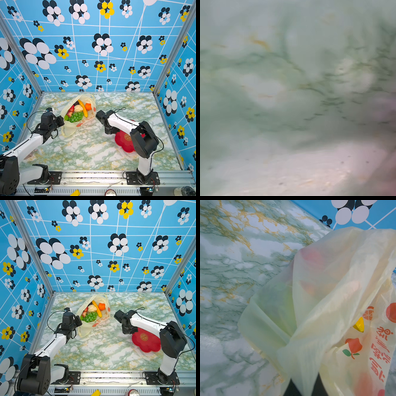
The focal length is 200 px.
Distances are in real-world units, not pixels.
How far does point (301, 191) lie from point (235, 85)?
7.2 cm

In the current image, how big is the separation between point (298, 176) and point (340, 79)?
0.066 meters

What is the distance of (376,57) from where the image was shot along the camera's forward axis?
4.87 inches

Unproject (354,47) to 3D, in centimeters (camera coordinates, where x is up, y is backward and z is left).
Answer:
(3.0, -12.4, -3.4)

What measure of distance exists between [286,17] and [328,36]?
0.024 m

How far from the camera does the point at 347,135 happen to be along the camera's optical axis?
0.435 feet

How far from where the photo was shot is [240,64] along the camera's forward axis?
0.131m

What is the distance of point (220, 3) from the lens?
0.128m

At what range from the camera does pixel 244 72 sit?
0.132 meters

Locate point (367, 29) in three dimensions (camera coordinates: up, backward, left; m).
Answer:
(0.041, -0.122, -0.042)

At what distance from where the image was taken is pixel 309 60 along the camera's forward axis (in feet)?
0.419

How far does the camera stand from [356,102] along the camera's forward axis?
0.129 m

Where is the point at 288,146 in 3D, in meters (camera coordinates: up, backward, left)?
(-0.028, -0.136, 0.005)

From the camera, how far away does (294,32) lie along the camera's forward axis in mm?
126

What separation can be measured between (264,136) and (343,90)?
53 millimetres

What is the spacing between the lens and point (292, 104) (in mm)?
132
